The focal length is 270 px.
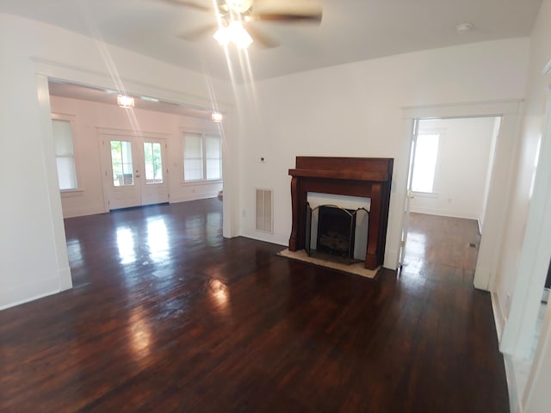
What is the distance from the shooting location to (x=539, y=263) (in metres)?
1.87

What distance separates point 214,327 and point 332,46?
128 inches

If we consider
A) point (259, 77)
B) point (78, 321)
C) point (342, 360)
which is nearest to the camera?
point (342, 360)

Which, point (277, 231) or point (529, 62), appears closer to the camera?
point (529, 62)

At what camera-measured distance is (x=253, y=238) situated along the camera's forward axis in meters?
5.09

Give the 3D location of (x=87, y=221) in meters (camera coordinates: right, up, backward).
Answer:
(-4.27, -0.34, -6.10)

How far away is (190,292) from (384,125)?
3213 millimetres

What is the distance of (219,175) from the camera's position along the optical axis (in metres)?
10.1

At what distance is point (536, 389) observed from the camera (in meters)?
1.36

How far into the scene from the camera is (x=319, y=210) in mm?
4141

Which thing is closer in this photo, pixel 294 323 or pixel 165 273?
pixel 294 323

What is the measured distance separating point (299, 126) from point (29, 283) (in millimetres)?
3891

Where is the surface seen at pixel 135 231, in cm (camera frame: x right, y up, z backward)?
(-282, -50, -542)

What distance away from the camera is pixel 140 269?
3619mm

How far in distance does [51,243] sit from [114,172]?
16.1ft

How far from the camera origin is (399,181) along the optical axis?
355cm

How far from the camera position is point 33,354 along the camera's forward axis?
6.72 ft

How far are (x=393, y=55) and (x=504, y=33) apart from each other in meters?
1.08

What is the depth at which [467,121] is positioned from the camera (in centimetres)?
675

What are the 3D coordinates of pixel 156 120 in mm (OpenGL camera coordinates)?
(-3514, 2550, -7918)

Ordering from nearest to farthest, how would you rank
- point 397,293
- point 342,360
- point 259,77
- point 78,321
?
point 342,360
point 78,321
point 397,293
point 259,77

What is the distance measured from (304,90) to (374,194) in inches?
76.2
